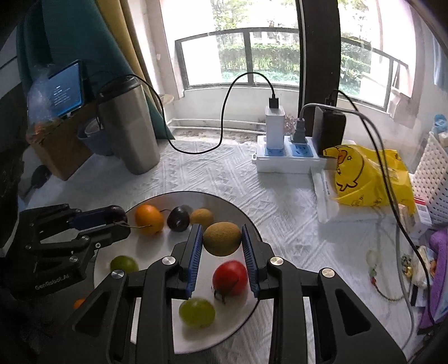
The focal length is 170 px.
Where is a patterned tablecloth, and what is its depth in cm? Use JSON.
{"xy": [224, 174], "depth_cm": 26.5}
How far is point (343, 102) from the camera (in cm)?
121.9
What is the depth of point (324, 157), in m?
0.218
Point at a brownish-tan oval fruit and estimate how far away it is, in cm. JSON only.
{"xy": [222, 238], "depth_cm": 11.1}
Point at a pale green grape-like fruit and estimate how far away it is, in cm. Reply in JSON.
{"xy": [197, 312], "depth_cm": 10.1}
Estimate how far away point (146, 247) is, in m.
0.178
